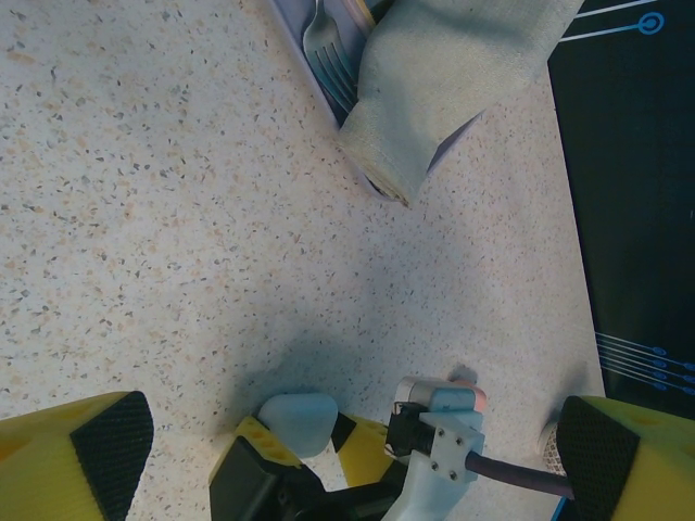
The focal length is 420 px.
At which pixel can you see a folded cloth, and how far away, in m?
[445, 87], 0.268 m

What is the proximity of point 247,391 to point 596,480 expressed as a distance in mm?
214

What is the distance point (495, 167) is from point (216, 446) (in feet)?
1.059

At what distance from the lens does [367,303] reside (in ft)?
1.031

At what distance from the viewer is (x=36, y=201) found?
17.1cm

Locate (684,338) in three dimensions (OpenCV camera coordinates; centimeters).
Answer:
(47.1, 10.9, 58.3)

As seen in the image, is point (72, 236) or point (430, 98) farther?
point (430, 98)

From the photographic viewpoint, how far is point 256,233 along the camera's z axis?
241 mm

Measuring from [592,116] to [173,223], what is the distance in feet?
1.383

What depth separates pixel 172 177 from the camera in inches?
8.03

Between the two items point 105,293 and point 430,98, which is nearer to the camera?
point 105,293

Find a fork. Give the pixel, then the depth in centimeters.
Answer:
(326, 43), 23.2 centimeters

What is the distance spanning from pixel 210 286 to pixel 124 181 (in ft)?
0.224

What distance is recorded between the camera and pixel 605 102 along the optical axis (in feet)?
1.346

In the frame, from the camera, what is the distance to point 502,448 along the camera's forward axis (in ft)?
1.761

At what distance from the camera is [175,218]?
209mm

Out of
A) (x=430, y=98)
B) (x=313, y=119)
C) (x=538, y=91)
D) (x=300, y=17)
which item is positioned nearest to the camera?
(x=300, y=17)

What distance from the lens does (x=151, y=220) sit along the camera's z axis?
20.2 centimetres

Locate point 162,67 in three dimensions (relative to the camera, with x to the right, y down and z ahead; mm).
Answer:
(-84, -88, 191)
